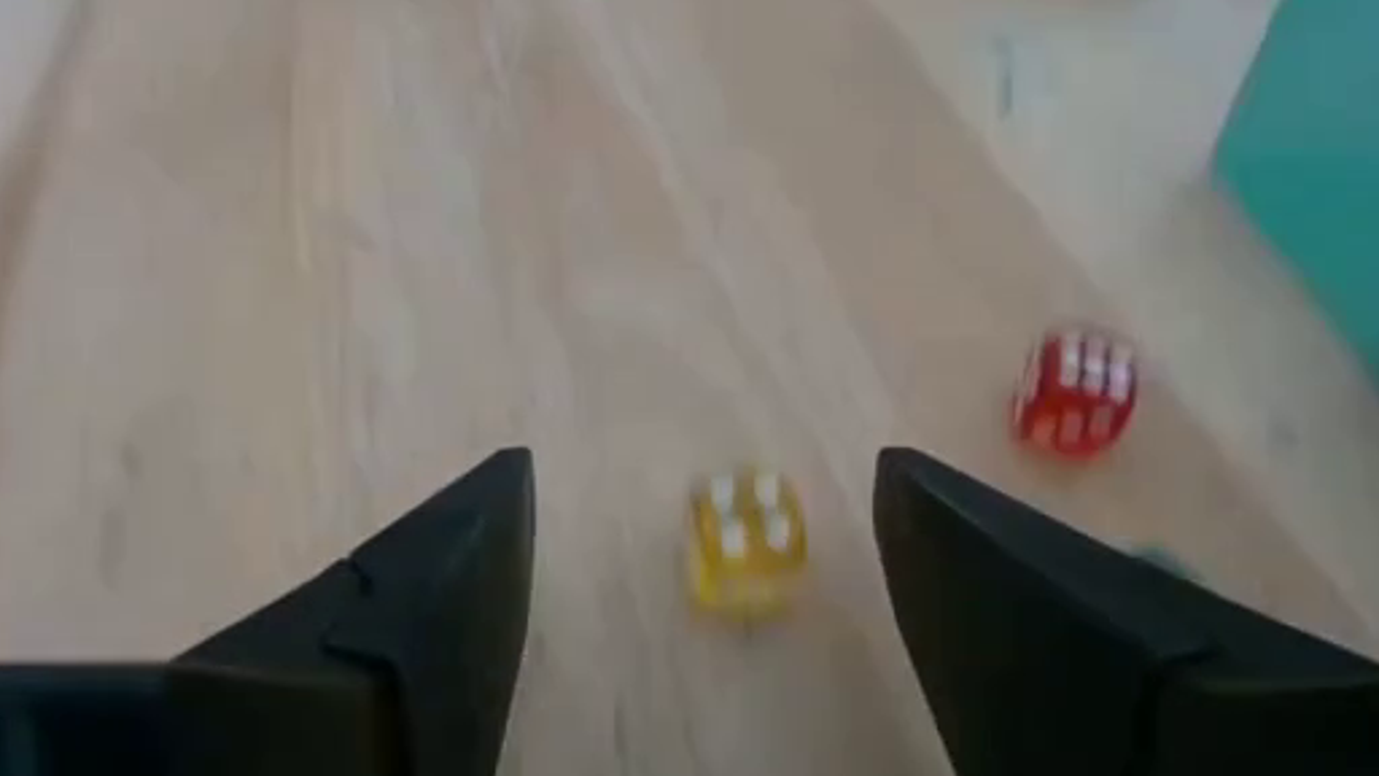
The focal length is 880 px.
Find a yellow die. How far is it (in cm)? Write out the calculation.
Location: (750, 521)
Edges: (747, 470), (747, 615)
Apparent size = 615 - 470 = 145 px
Actual size: about 1.9 cm
Depth = focal length * actual size / apparent size = 880 * 1.9 / 145 = 11.5 cm
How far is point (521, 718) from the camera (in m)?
0.11
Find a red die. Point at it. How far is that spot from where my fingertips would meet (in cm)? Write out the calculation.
Where the fingertips would meet: at (712, 486), depth: about 10.9 cm
Red die: at (1078, 381), depth: about 12.9 cm
Ahead = object depth - fingertip depth = 12.9 - 10.9 = 2.0 cm
Right of the fingertips: about 5.6 cm
Down from the fingertips: about -1.2 cm
Distance = sqrt(ahead^2 + right^2 + down^2) = sqrt(2.0^2 + 5.6^2 + (-1.2)^2) = 6.1 cm
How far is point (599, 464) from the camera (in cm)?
13.2
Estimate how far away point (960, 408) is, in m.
0.14
